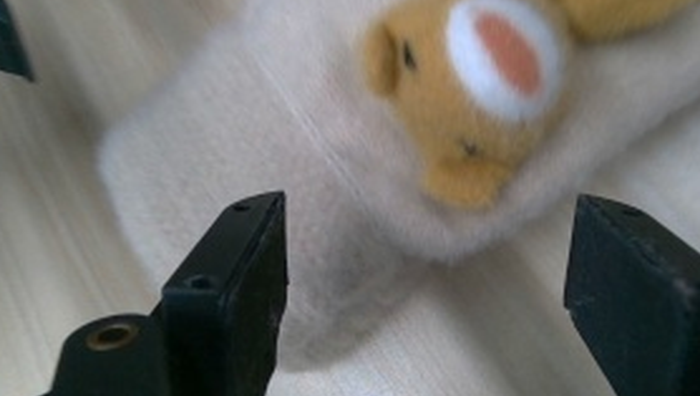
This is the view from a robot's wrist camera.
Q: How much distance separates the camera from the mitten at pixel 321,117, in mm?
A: 125 mm
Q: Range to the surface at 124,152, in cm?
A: 14.0 cm
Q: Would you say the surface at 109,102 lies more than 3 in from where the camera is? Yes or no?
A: yes
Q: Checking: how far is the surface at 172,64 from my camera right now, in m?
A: 0.184 m
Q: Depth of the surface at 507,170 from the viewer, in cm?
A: 10.7 cm
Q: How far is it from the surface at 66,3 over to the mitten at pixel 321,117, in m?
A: 0.137 m
